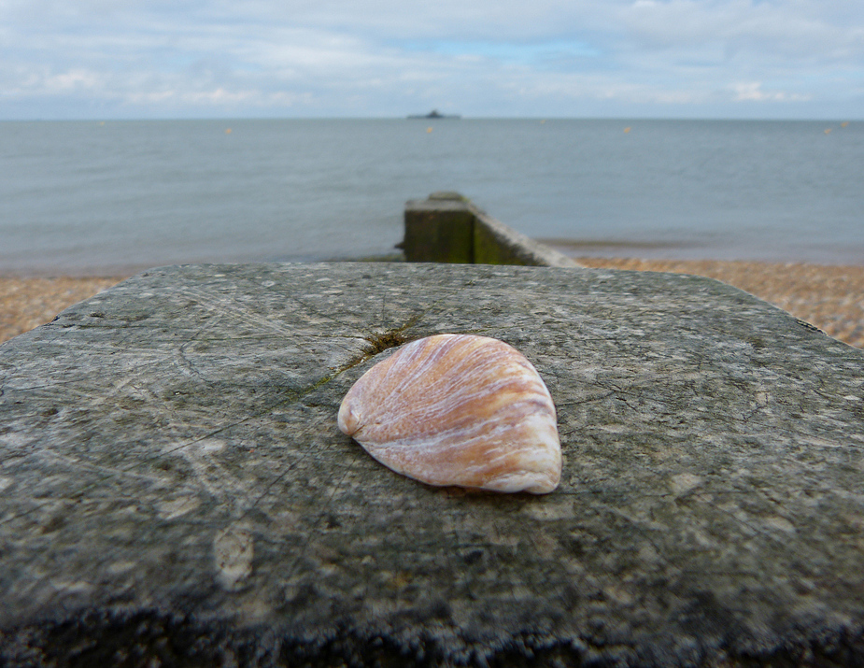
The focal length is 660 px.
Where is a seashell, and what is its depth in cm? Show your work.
Position in the image: (457, 415)
Edges: (348, 390), (558, 439)
Size in pixels = √((558 - 348)² + (439 - 390)²) = 216 px
Physical size ≈ 3.6 cm
Depth = focal length × physical size / size in pixels = 660 × 3.6 / 216 = 11.0 cm
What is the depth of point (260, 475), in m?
0.111
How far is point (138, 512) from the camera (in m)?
0.105
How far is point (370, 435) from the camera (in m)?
0.116
